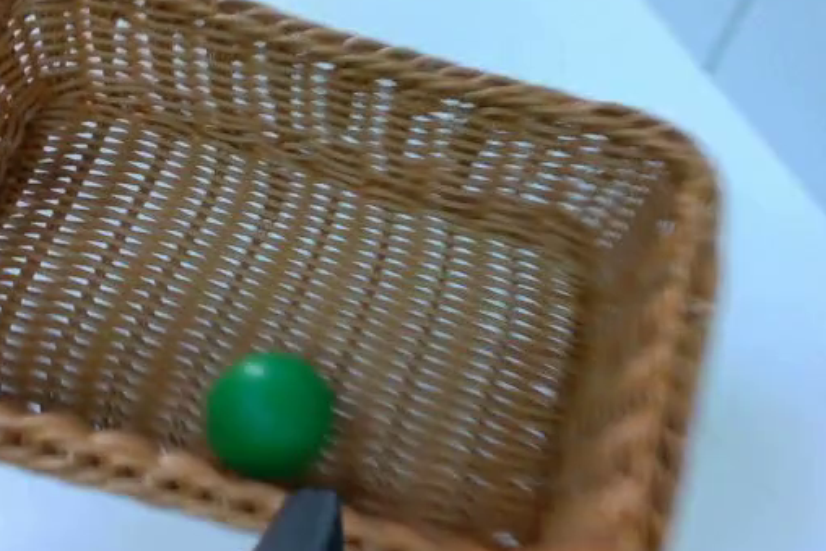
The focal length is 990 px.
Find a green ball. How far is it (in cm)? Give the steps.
Position in the image: (269, 412)
Edges: (205, 413), (331, 421)
Size in pixels = sqrt((331 - 205)^2 + (421 - 413)^2) = 126 px
True size ≈ 5.2 cm
Distance = focal length * true size / size in pixels = 990 * 5.2 / 126 = 40.9 cm
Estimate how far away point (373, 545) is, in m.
0.303
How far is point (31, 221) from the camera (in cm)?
43.8
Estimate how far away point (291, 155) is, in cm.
46.6
